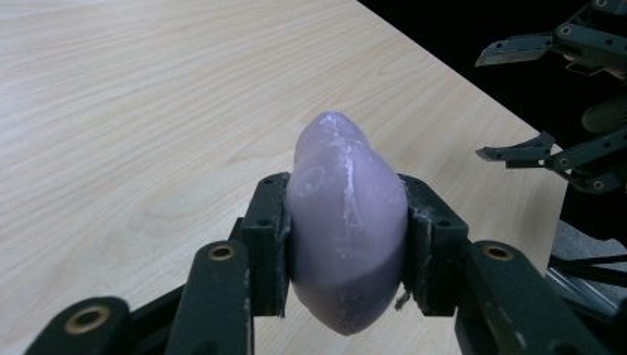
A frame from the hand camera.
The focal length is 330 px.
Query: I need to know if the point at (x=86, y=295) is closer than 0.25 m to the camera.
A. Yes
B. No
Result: A
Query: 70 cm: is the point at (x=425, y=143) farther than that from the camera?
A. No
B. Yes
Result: A
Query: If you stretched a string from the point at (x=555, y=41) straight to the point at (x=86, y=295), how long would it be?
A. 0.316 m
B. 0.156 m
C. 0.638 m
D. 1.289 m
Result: A
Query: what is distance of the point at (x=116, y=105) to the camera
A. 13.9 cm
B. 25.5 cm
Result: B
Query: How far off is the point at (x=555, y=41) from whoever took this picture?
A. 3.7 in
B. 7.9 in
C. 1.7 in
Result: B
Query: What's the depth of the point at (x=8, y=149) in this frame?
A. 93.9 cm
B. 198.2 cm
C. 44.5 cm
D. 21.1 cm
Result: D
